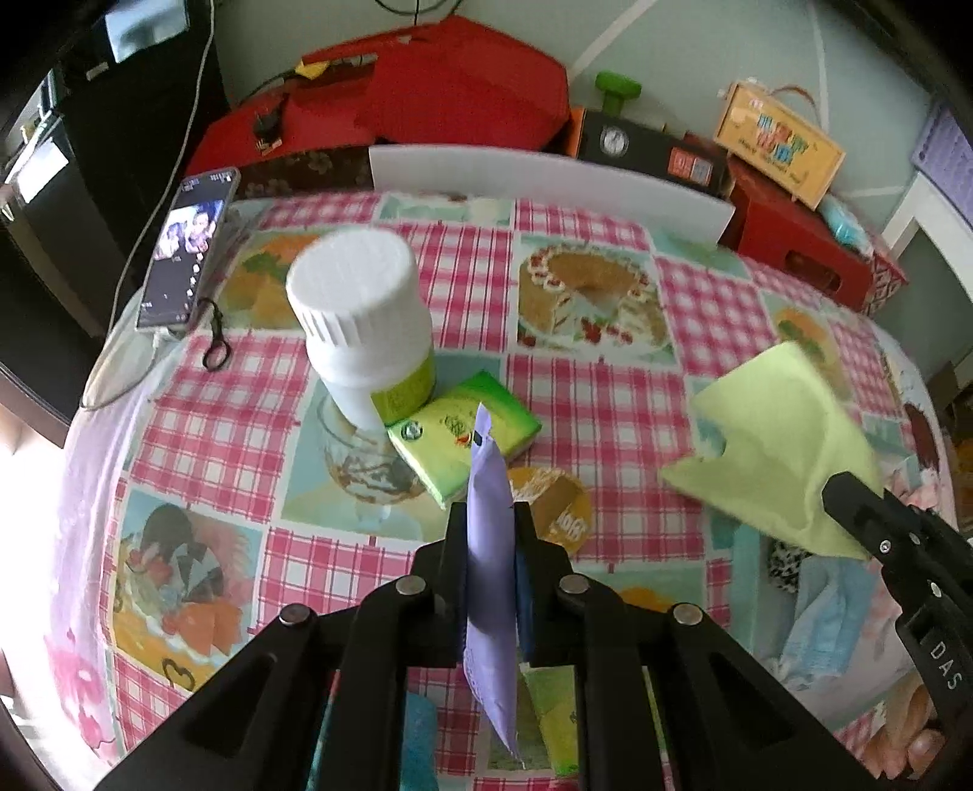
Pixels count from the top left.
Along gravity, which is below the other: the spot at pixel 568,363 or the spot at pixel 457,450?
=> the spot at pixel 568,363
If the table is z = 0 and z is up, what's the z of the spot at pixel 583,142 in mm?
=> about 51 mm
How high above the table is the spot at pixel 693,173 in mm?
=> about 47 mm
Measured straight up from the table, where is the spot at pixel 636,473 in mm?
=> about 0 mm
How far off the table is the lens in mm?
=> about 189 mm
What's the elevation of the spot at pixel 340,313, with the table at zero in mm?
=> about 97 mm
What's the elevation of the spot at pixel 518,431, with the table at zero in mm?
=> about 21 mm
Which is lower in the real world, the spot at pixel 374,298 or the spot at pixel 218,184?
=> the spot at pixel 218,184
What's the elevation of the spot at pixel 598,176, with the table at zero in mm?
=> about 17 mm
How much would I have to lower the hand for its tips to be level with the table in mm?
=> about 56 mm
